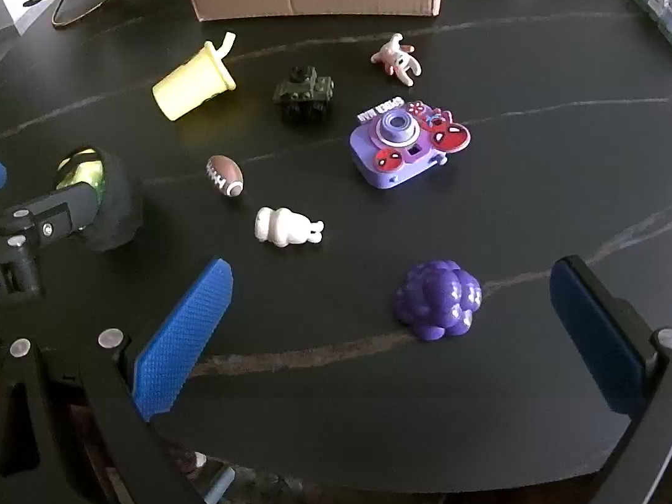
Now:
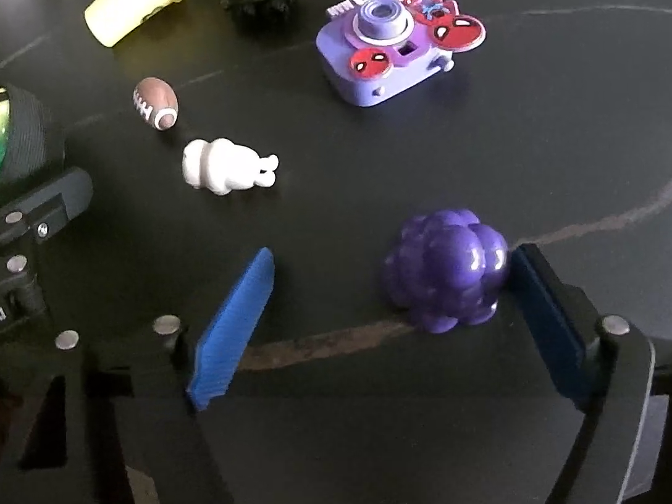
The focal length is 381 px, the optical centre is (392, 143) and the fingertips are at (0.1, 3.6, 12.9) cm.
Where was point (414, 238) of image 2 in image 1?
[416, 277]
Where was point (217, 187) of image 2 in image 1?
[280, 241]
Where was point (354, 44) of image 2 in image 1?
[377, 145]
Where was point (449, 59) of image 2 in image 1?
[443, 156]
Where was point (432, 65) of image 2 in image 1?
[431, 160]
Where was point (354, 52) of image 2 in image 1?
[378, 151]
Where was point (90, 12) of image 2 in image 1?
[158, 91]
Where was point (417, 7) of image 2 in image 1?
[422, 117]
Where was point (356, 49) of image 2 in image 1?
[379, 149]
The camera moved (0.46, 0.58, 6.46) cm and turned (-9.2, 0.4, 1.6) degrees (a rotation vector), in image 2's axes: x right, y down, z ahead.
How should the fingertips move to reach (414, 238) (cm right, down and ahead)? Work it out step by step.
Match in image 1: (416, 277)
Lens distortion: too large to triangulate
Depth ≈ 10.6 cm
Right of the camera = (x - centre x) * depth / focal length = (414 - 392) * 10.6 / 381 = 0.6 cm
Down from the camera = (y - centre y) * depth / focal length = (238 - 143) * 10.6 / 381 = 2.6 cm
From the fingertips = (right, down, depth) - fingertips = (0.6, 2.6, 10.6) - (0.1, 3.6, 12.9) = (0.5, -1.0, -2.3) cm
Would the fingertips close on that exact spot? maybe
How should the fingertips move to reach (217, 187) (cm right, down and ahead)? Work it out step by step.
Match in image 1: (280, 241)
Lens distortion: too large to triangulate
Depth ≈ 12.6 cm
Right of the camera ≈ -6.3 cm
Down from the camera ≈ 1.6 cm
From the fingertips = (right, down, depth) - fingertips = (-6.3, 1.6, 12.6) - (0.1, 3.6, 12.9) = (-6.4, -2.0, -0.3) cm
Would the fingertips close on that exact spot? no
